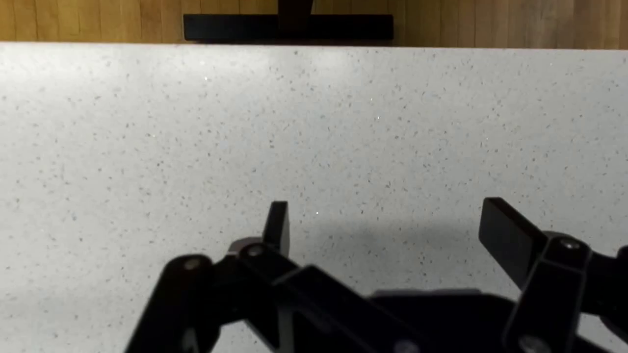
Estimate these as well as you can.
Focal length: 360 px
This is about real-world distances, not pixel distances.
Distance between pixel 414,192 and pixel 234,28 please Approximately 907 mm
What's the distance to pixel 414,192 from the camera position? Approximately 297 mm
Please tell me the depth of pixel 465,15 as seen from the camera. Approximately 1168 mm
